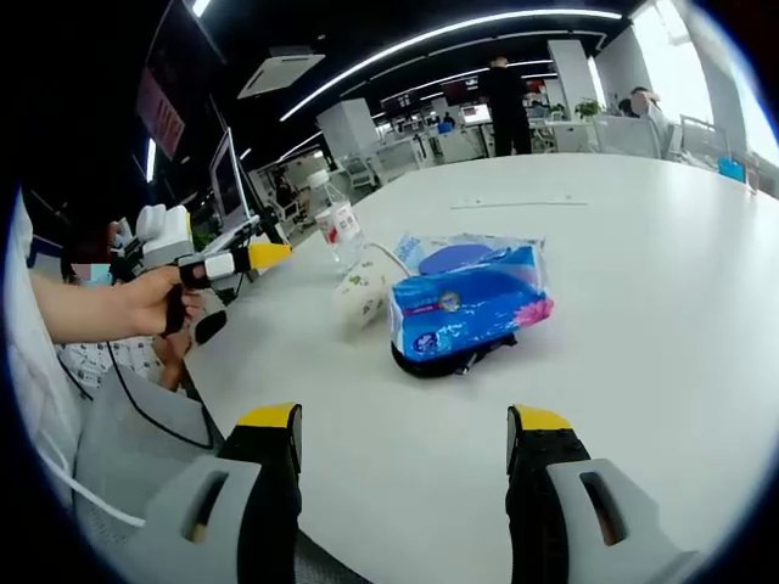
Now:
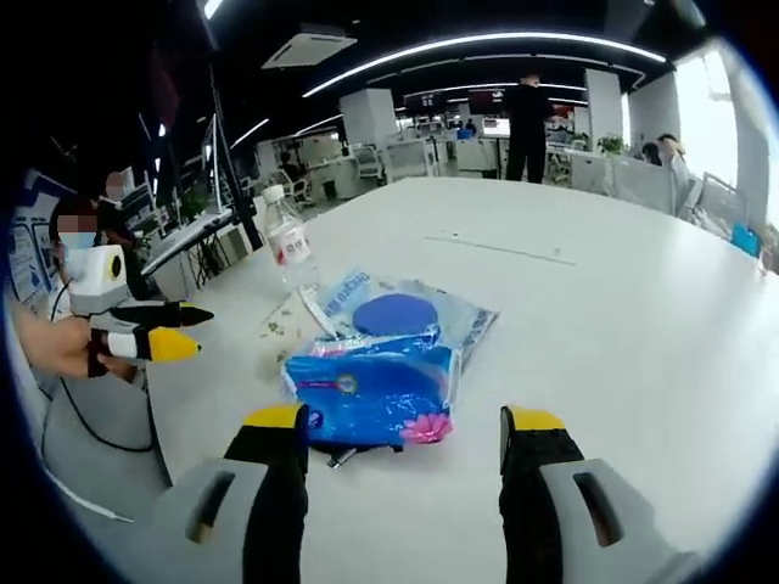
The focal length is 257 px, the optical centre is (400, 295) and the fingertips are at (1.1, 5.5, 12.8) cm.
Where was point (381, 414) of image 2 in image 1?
[488, 316]
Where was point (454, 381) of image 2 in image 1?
[541, 272]
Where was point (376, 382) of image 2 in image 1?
[475, 292]
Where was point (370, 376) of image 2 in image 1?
[469, 288]
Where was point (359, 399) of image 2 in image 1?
[463, 312]
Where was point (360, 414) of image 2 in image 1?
[471, 321]
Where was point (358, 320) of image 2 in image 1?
[424, 271]
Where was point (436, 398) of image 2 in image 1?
[530, 290]
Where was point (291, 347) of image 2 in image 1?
[377, 295]
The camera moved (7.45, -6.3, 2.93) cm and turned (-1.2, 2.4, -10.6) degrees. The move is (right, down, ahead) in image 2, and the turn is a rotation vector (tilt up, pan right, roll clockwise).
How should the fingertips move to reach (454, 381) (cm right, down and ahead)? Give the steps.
In image 1: (541, 272)
Lens distortion: large, but it mostly cancels out here
Corrected for the turn = (541, 272) rotated by (1.2, -2.4, 10.6) degrees = (530, 292)
Parallax in y = 292 − 381 = -89 px
Pixels from centre = 292 − 295 = -3 px
Depth = (focal length × move down − pixels from centre × move ahead) ÷ parallax = (257 × (-6.3) − (-3) × 2.93) ÷ (-89) = (-1619.1 − (-8.79)) ÷ (-89) = -1610.31 ÷ (-89) = 18.1 cm
Right of the camera ≈ 4.0 cm
Down from the camera ≈ 6.4 cm
Offset = (right, down, depth) − fingertips = (4.0, 6.4, 18.1) − (1.1, 5.5, 12.8) = (2.9, 0.9, 5.3) cm
Is that point where the fingertips would close? no
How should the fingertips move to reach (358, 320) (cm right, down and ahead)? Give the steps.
In image 1: (424, 271)
Lens distortion: small
Corrected for the turn = (424, 271) rotated by (1.2, -2.4, 10.6) degrees = (418, 270)
Parallax in x = 418 − 358 = 60 px
Pixels from centre = 418 − 400 = 18 px
Depth = (focal length × move right − pixels from centre × move ahead) ÷ parallax = (257 × 7.45 − 18 × 2.93) ÷ 60 = (1914.65 − 52.74) ÷ 60 = 1861.91 ÷ 60 = 31.0 cm
Right of the camera = (x − centre x) × depth ÷ focal length = (358 − 400) × 31.0 ÷ 257 = -5.1 cm
Down from the camera = (y − centre y) × depth ÷ focal length = (320 − 295) × 31.0 ÷ 257 = 3.0 cm
Offset = (right, down, depth) − fingertips = (-5.1, 3.0, 31.0) − (1.1, 5.5, 12.8) = (-6.2, -2.5, 18.2) cm
Is that point where the fingertips would close? no
